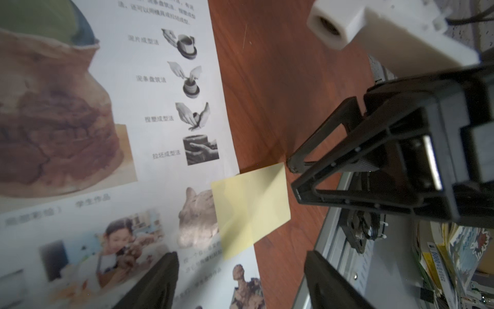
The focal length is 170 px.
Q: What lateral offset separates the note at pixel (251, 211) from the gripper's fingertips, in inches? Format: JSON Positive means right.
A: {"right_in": 0.2}
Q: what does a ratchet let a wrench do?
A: turn a fastener without repositioning each stroke
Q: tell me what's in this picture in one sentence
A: a yellow sticky note lies partly over a printed page with chinese text and pottery pictures on a brown surface, with a black and white mechanical device at the right.
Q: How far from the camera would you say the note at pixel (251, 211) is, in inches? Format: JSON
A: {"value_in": 5.2}
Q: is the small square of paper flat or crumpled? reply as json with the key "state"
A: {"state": "flat"}
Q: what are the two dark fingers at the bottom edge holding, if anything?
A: nothing, they're empty
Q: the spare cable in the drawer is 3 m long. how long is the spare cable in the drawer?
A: the spare cable is 3 m long.
